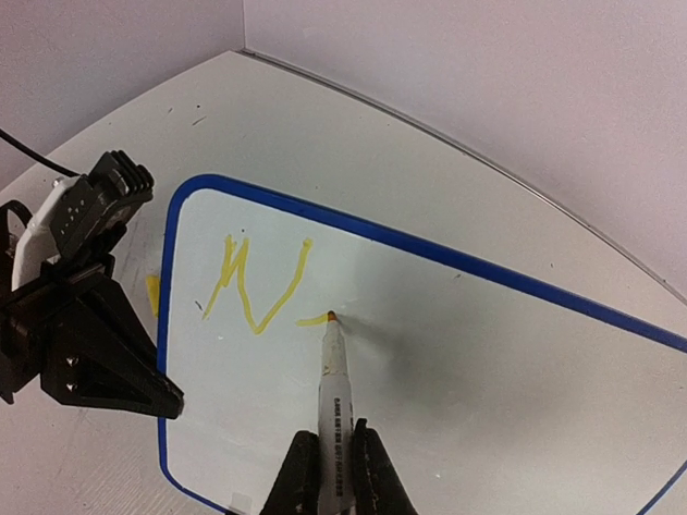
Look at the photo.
Guess how far the spot at <478, 372> is from the lens.
13.6 cm.
Give me the range from the camera to the spot at <540, 338>.
12.7 cm.
what is distance of the spot at <364, 381> to the camera
14.8 cm.
Find the depth of the spot at <51, 256>.
15.6 cm.
Looking at this photo, what's the depth of the spot at <243, 203>?
13.6 cm.
Would you say the spot at <155, 434> sits under 10 cm away from the camera? True or false?
False.
Tell me how far it is between the spot at <51, 256> and the spot at <512, 495>.
27.0 cm.
So how far away from us is the spot at <512, 495> in this picture?
15.3 cm.
